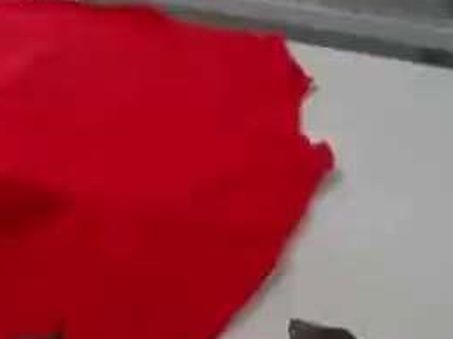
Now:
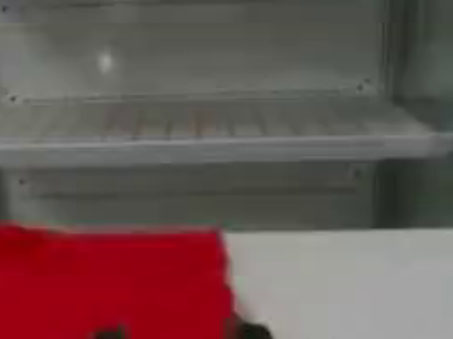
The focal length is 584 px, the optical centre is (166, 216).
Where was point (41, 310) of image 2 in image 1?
[170, 49]
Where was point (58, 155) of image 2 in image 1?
out of view
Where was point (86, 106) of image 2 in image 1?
out of view
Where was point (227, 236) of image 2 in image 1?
[287, 42]
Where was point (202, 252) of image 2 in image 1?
[270, 45]
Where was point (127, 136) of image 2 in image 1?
out of view
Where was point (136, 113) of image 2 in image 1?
out of view
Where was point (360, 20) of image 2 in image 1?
out of view
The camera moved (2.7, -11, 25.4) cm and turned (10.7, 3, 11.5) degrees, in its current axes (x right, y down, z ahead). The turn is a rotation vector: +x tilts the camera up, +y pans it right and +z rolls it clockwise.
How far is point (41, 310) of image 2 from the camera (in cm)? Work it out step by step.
In image 1: (170, 49)
Lens distortion: small
Corrected for the turn = (170, 49) rotated by (-10.7, -3, -11.5) degrees = (118, 167)
Parallax in y = 167 − 310 = -143 px
Pixels from centre = 167 − 216 = -49 px
Depth = (focal length × move down − pixels from centre × move ahead) / parallax = (584 × (-11) − (-49) × 25.4) / (-143) = (-6424 − (-1244.6)) / (-143) = -5179.4 / (-143) = 36.2 cm
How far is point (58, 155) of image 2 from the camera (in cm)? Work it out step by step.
In image 1: out of view, so can't triangulate
Estimated depth ≈ 101.2 cm
